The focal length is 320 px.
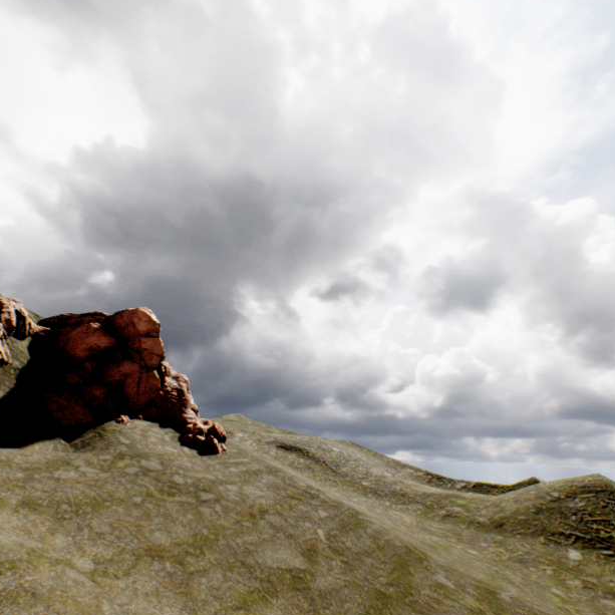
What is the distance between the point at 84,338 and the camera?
2212 centimetres

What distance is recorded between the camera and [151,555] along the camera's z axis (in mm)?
10857

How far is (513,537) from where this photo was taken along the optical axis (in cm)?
2472

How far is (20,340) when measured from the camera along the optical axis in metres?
19.7

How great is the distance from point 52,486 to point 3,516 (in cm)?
272

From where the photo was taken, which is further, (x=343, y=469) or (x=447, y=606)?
(x=343, y=469)

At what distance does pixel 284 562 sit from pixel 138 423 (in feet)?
44.0

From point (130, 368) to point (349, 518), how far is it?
17027 mm

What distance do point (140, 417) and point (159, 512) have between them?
33.5 feet

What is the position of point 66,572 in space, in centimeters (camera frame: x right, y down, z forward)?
(-637, 704, 839)

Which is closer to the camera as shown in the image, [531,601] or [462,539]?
[531,601]

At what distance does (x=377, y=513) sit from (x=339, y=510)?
319 inches

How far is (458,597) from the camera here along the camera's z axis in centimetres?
1350

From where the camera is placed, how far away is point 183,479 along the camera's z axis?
16299 millimetres

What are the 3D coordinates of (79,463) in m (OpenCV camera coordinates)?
(-10.50, 7.23, 14.66)

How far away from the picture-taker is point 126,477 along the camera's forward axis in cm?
1491

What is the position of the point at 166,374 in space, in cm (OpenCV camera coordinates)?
(-1171, 567, 2640)

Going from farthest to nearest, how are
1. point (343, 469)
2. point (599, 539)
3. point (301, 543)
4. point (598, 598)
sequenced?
point (343, 469) → point (599, 539) → point (598, 598) → point (301, 543)

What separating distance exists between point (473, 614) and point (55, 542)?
50.5 feet

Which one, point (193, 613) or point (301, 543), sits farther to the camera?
point (301, 543)

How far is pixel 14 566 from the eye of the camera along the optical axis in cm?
759

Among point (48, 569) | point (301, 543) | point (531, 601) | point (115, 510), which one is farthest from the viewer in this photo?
point (531, 601)

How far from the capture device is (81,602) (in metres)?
7.67
